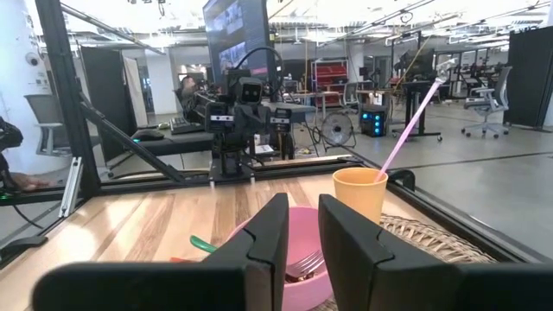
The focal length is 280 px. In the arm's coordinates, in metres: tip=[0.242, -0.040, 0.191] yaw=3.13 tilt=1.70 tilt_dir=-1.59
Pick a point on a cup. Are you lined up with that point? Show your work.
Cup: pixel (359, 193)
Where the gripper would land, going straight down: below the picture
Offset right in the picture ≈ 0.100 m
Offset up in the picture ≈ 0.273 m
Picture right, in the arm's axes = (cos(yaw), sin(yaw)) = (cos(3.13), sin(3.13)) = (-1.000, 0.012)
Picture up, in the arm's axes = (-sin(yaw), cos(yaw)) = (-0.012, -1.000)
Move = offset right · picture right + offset up · picture up = 0.100 · (-1.000, 0.012) + 0.273 · (-0.012, -1.000) = (-0.103, -0.272) m
Target = tip + move = (0.242, -0.040) + (-0.103, -0.272) = (0.139, -0.312) m
Distance to move = √((-0.103)² + (-0.272)²) = 0.291 m
Lined up (within 0.02 m)? 0.291 ≥ 0.02, so no
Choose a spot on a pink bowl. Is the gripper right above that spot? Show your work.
Pink bowl: pixel (308, 293)
Where the gripper would land, going straight down: below the picture
Offset right in the picture ≈ 0.013 m
Offset up in the picture ≈ 0.142 m
Picture right, in the arm's axes = (cos(yaw), sin(yaw)) = (cos(3.13), sin(3.13)) = (-1.000, 0.012)
Picture up, in the arm's axes = (-sin(yaw), cos(yaw)) = (-0.012, -1.000)
Move = offset right · picture right + offset up · picture up = 0.013 · (-1.000, 0.012) + 0.142 · (-0.012, -1.000) = (-0.015, -0.142) m
Target = tip + move = (0.242, -0.040) + (-0.015, -0.142) = (0.227, -0.182) m
Distance to move = √((-0.015)² + (-0.142)²) = 0.143 m
Lined up (within 0.02 m)? 0.143 ≥ 0.02, so no
